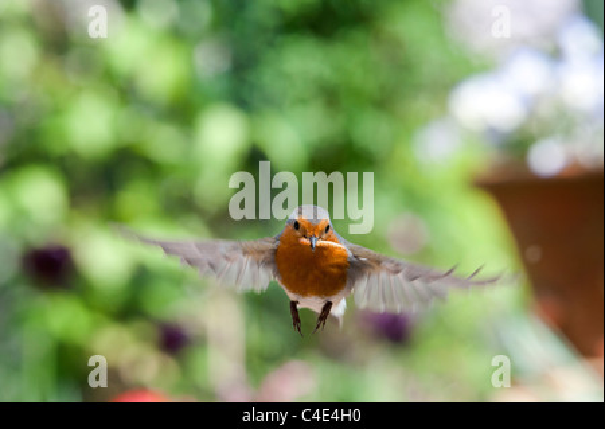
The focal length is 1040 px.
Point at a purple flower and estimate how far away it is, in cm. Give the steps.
Position in the image: (390, 326)
Endpoints: (362, 318), (410, 331)
Span in pixels = sqrt((410 - 362)**2 + (331 - 318)**2) = 50 px
True span ~ 4.5 cm
Depth = focal length * true span / span in pixels = 1040 * 4.5 / 50 = 93.6 cm
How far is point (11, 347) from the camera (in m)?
1.19
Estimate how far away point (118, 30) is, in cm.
106.8
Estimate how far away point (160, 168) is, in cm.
111.1
